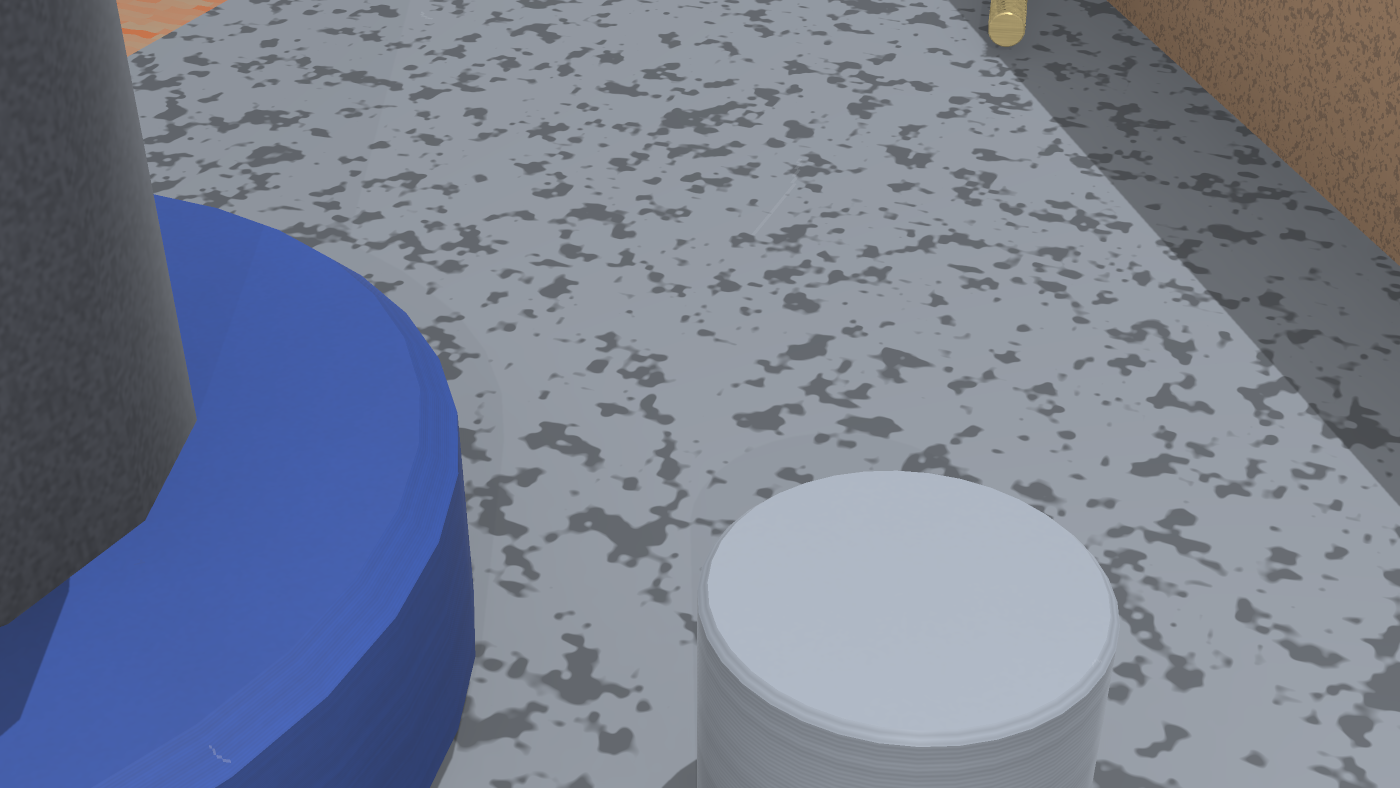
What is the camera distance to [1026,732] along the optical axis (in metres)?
0.155

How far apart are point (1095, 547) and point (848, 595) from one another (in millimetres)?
74

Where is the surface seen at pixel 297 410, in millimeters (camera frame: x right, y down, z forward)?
(-45, 2, 196)

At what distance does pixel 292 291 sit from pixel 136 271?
0.044m

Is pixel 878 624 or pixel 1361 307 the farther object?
pixel 1361 307

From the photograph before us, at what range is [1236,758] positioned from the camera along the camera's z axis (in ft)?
0.653

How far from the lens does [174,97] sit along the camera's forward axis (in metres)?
0.353

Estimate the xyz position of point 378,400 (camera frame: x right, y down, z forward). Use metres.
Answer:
(-0.037, 0.001, 0.197)

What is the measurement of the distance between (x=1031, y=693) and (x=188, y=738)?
2.97 inches

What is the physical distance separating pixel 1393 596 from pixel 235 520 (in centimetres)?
14.4

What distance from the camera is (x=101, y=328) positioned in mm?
166

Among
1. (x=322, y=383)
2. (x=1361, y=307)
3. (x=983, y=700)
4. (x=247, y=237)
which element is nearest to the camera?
(x=983, y=700)

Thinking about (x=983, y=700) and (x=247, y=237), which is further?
(x=247, y=237)

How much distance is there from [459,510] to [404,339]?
0.026 metres

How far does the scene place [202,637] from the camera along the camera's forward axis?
0.538ft

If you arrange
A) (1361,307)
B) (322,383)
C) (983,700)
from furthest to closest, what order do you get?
1. (1361,307)
2. (322,383)
3. (983,700)

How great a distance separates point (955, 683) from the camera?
0.158 metres

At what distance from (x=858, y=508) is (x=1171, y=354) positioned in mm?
110

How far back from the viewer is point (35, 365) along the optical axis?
160 millimetres

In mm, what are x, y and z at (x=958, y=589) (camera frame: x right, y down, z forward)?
(25, 19, 169)

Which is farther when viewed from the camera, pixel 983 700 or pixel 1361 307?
pixel 1361 307

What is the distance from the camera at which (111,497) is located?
0.569 ft

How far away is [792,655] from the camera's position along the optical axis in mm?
161
